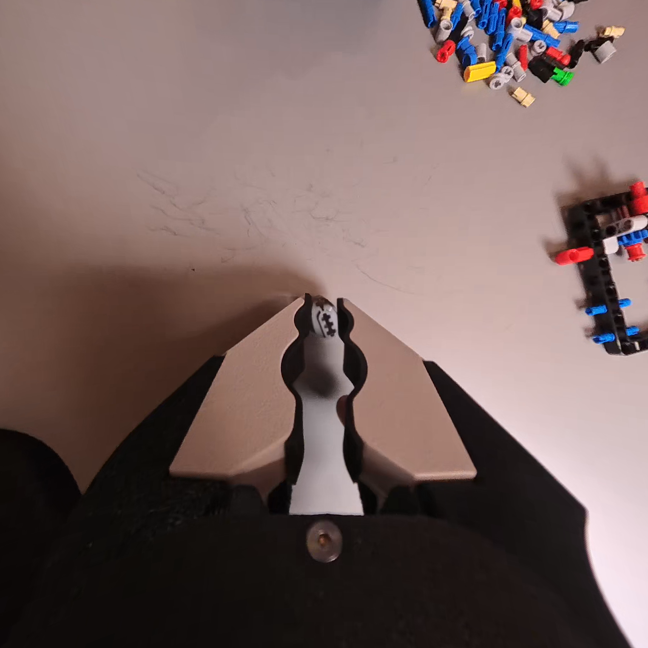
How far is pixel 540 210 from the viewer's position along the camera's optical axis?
0.18 meters

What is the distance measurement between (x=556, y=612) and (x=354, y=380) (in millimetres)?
70

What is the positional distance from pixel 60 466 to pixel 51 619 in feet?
0.45

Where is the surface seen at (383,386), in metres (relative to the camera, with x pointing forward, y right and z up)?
(0.084, 0.017, -0.018)

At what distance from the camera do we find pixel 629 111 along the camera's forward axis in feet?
0.62

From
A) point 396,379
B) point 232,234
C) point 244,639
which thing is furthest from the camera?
point 232,234

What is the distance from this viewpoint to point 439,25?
0.18 meters

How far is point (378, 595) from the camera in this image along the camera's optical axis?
0.04 m

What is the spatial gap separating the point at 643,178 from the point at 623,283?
6.8 cm

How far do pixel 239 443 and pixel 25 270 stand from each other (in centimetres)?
16.8

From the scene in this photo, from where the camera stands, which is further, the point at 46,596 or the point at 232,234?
the point at 232,234

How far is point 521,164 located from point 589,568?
0.20m

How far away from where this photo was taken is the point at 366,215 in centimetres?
17.2

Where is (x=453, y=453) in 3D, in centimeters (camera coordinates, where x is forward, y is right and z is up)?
(6.7, 2.9, -2.9)

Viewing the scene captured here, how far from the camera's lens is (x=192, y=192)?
166 millimetres

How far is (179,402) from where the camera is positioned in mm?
79

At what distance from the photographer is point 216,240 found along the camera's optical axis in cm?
16.5

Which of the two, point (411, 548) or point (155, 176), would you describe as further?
point (155, 176)

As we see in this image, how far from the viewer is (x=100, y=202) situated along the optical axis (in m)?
0.16

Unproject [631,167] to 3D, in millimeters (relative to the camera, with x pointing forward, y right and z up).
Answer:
(184, 187, 95)

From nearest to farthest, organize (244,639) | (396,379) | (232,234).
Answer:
1. (244,639)
2. (396,379)
3. (232,234)

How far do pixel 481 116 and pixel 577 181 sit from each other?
0.07 m
